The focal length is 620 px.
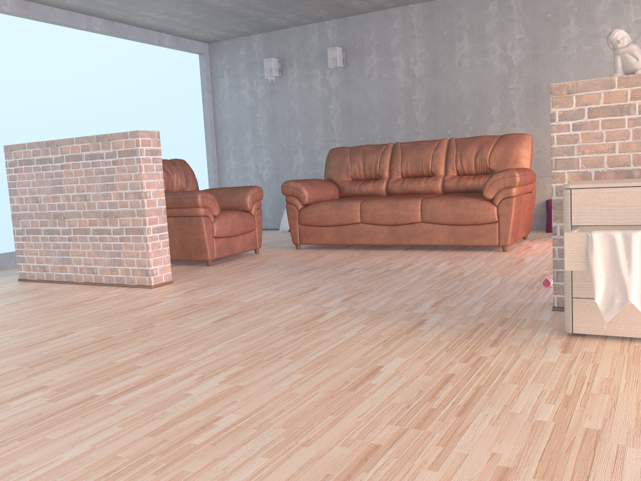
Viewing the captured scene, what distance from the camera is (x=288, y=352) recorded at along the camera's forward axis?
2.52 metres

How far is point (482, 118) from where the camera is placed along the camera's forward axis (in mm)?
6604

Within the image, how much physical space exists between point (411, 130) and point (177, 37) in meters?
3.12

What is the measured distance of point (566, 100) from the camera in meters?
2.83

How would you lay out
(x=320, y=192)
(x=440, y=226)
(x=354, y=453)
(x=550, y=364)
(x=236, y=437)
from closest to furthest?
(x=354, y=453) → (x=236, y=437) → (x=550, y=364) → (x=440, y=226) → (x=320, y=192)

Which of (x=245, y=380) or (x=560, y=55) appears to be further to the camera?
(x=560, y=55)

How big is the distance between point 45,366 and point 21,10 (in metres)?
4.55

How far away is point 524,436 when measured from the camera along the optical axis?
1.64 meters

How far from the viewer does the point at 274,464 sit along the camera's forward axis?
155cm

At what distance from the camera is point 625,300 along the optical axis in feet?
7.14

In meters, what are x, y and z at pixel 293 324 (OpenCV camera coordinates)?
(-0.13, 0.40, 2.99)

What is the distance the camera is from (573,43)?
6.10 metres

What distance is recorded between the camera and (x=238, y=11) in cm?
667

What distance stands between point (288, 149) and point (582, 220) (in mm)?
5649

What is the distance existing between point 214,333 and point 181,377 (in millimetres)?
626

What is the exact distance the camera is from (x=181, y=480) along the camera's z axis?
150 cm

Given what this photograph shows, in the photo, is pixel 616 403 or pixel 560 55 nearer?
pixel 616 403

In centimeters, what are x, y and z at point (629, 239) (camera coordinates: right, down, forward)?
(107, 0, 215)

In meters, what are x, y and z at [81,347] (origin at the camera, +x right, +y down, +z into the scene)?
(-1.07, 0.48, 2.77)

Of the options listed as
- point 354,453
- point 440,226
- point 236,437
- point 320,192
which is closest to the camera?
point 354,453

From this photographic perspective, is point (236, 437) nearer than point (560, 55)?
Yes

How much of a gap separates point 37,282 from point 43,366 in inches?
97.6

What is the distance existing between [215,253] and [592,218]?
3341 mm
